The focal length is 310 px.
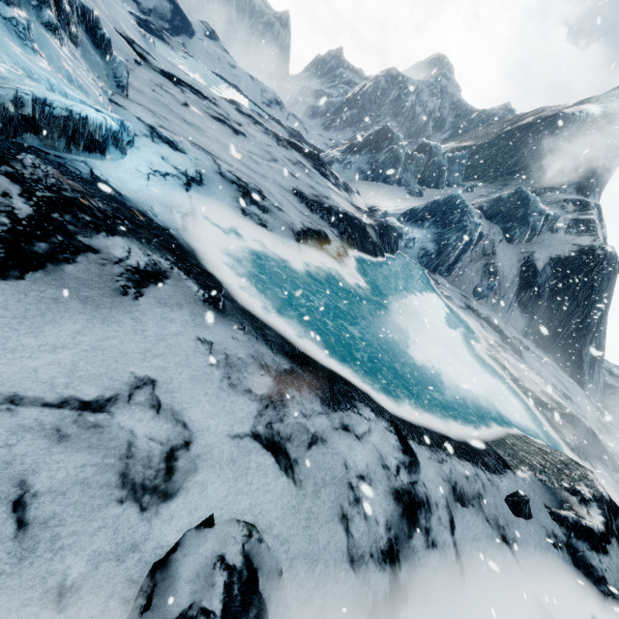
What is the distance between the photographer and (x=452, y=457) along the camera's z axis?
567 centimetres

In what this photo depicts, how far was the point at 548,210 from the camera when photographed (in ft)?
111

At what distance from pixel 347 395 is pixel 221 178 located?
7.68m

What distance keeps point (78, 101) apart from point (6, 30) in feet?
4.93

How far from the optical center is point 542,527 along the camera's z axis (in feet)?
19.4

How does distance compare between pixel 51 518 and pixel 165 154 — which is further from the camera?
pixel 165 154

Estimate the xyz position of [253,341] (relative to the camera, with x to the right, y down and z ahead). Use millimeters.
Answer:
(-830, 484, 4621)

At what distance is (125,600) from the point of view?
214cm

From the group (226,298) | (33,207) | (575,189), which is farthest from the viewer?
(575,189)

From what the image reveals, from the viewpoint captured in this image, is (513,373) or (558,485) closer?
(558,485)

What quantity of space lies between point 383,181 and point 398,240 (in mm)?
15141

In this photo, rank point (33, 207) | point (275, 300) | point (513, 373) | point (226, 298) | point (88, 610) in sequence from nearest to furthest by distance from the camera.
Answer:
1. point (88, 610)
2. point (33, 207)
3. point (226, 298)
4. point (275, 300)
5. point (513, 373)

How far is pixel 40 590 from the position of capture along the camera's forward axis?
76.7 inches

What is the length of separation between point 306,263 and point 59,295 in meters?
6.81

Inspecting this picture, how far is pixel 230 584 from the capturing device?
2426 mm

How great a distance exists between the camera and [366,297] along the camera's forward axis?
10.7 metres

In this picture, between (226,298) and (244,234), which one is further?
(244,234)

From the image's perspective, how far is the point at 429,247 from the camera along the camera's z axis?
81.4ft

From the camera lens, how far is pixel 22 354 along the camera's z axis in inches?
103

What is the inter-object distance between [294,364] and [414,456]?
239cm

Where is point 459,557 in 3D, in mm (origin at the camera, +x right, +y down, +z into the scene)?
(2082, 3435, 4285)

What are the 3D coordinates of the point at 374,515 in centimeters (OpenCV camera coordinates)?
(78, 246, 369)

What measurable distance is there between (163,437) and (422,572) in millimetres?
3503
